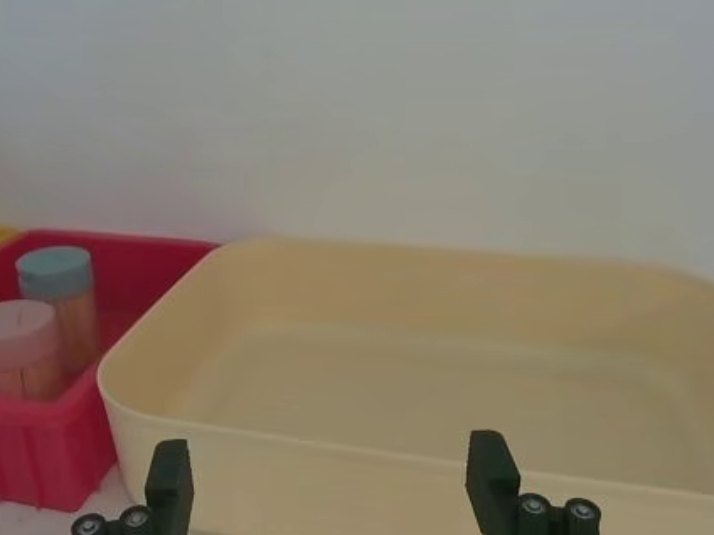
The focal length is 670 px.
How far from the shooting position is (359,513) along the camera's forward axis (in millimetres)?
290

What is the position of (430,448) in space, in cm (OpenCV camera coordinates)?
(4.4, 11.0, 40.3)

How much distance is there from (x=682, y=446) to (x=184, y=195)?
38.8 centimetres

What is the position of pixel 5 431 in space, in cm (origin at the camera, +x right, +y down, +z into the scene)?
(-17.4, 8.1, 31.1)

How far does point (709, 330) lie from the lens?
0.46 metres

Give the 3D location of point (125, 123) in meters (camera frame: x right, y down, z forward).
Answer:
(-0.179, -0.112, 0.506)

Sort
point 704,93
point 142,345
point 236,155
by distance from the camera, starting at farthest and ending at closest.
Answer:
point 236,155, point 704,93, point 142,345

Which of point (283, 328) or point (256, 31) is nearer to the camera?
point (256, 31)

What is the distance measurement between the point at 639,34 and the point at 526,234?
0.14 meters

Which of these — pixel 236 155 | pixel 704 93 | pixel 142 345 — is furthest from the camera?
pixel 236 155

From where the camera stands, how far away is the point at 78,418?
315 mm

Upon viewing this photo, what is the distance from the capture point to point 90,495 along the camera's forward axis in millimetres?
347

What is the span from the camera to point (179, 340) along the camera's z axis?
0.42m

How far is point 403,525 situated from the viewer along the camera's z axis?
11.37 inches

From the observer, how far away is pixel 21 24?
49.0 centimetres

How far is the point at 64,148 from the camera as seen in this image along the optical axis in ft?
1.71

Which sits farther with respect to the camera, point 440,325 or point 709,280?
point 440,325

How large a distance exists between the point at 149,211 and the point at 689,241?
1.318ft

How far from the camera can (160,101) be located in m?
0.50

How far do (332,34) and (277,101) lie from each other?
0.200 ft

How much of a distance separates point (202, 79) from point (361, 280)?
7.45 inches

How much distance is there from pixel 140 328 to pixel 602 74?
1.092ft

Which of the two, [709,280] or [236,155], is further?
[236,155]
